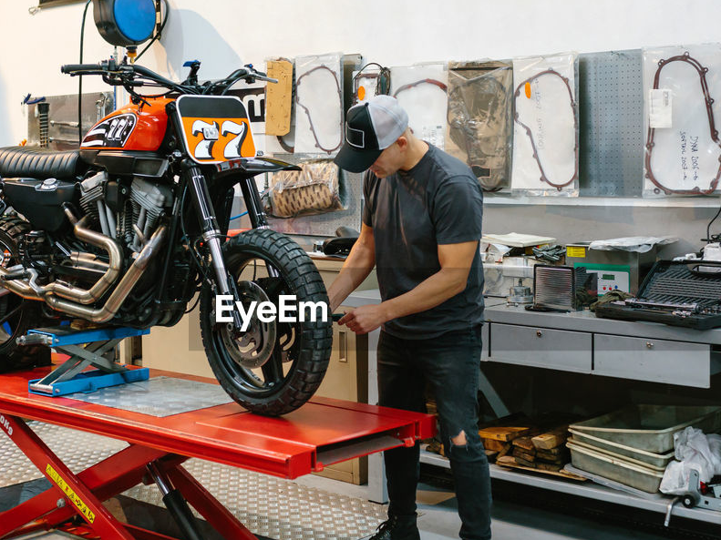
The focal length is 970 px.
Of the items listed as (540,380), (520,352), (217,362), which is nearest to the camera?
(217,362)

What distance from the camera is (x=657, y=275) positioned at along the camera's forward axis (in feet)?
11.4

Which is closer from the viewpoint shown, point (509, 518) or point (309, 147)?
point (509, 518)

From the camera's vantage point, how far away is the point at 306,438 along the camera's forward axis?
2.44 meters

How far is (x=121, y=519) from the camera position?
13.2 ft

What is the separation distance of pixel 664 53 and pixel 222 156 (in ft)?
6.13

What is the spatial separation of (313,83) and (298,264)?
2.38m

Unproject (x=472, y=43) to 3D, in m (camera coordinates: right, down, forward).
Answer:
(0.50, -1.00, 4.33)

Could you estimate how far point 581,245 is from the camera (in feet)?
12.1

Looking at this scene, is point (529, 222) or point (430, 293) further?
point (529, 222)

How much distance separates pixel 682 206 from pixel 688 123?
316 millimetres

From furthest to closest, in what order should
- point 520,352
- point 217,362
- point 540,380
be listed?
point 540,380 → point 520,352 → point 217,362

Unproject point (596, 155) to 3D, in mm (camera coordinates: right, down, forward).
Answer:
(964, -468, 3972)

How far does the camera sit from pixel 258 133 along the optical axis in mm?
5191

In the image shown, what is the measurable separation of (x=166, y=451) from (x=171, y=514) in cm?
50

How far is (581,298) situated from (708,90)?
0.91 metres

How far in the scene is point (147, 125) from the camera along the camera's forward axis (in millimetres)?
2938

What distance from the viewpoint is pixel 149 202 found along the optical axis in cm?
296

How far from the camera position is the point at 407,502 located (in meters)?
3.31

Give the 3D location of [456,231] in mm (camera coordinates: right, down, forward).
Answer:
(285, -114, 2893)

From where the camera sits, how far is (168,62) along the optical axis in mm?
5615

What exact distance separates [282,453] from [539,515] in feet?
6.33

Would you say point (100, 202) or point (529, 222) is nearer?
point (100, 202)
